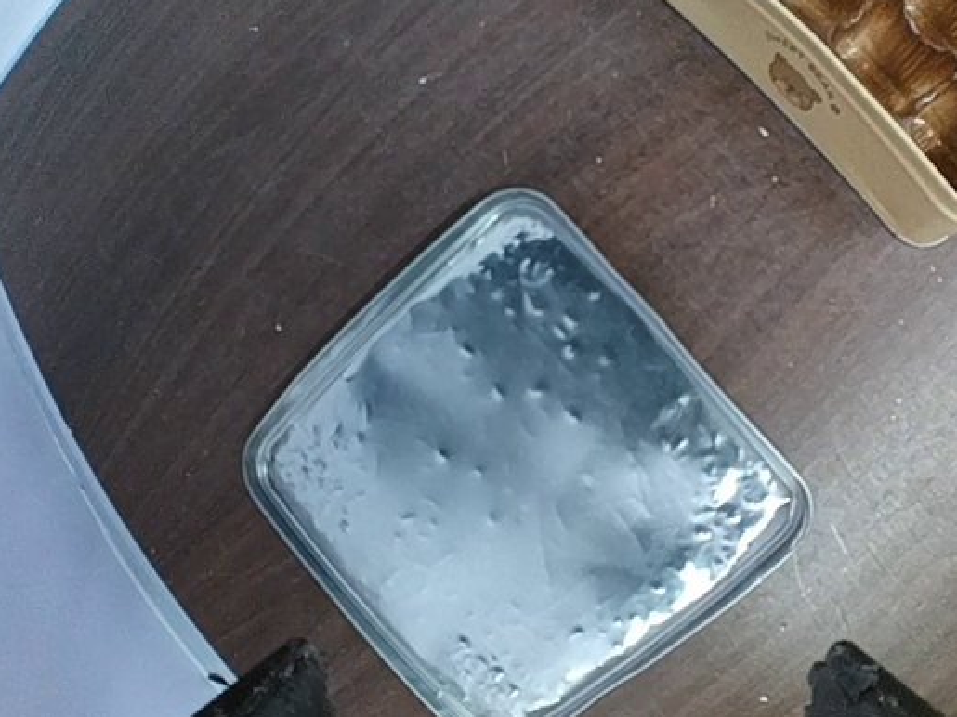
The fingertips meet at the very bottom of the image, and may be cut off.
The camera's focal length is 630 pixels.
**Question:** Which way is the foil tray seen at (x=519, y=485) from the fingertips, left or right, and how far? In millimeters, please. Digits only. Positive means right.
**Answer:** -20

**Question:** The foil tray — depth? In millimeters, please. Digits only.
**Answer:** 251

